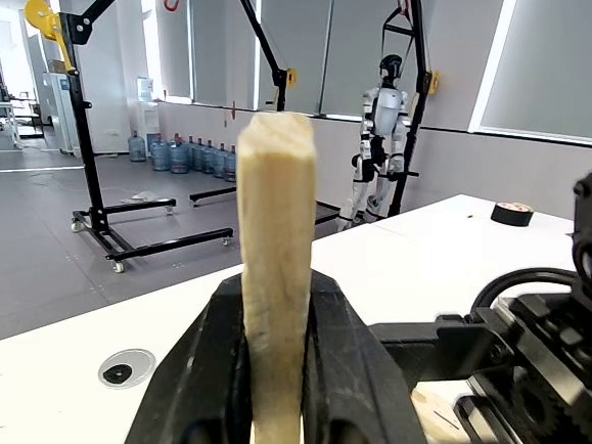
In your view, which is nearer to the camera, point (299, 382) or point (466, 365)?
point (299, 382)

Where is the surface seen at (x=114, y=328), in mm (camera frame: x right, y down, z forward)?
(-233, 136, 379)

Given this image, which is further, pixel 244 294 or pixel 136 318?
pixel 136 318

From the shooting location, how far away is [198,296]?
0.46 m

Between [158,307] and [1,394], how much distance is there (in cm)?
18.4

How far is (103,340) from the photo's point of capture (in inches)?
14.17

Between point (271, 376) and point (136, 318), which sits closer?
point (271, 376)

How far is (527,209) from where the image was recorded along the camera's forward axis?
39.30 inches

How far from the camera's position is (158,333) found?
1.251ft

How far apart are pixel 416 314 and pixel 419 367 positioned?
38.5 cm

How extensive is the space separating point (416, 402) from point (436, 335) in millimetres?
222

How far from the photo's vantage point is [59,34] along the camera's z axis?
165.9cm

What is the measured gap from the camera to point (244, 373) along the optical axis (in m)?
0.06

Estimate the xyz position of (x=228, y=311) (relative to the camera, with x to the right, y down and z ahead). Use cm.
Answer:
(-1.5, 2.0, 6.8)

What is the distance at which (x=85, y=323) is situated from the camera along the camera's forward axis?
0.38 m

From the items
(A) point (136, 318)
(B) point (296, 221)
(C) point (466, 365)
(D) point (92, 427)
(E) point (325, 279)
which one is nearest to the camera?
(B) point (296, 221)

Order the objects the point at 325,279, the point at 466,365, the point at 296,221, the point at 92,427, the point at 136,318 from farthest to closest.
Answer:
the point at 136,318 → the point at 92,427 → the point at 466,365 → the point at 325,279 → the point at 296,221

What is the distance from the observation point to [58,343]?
349 millimetres

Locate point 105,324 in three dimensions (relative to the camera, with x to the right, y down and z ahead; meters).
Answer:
(-0.247, 0.133, 0.385)

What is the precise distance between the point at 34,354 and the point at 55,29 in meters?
1.98

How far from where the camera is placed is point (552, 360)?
0.12 meters

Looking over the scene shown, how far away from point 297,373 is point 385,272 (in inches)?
22.08
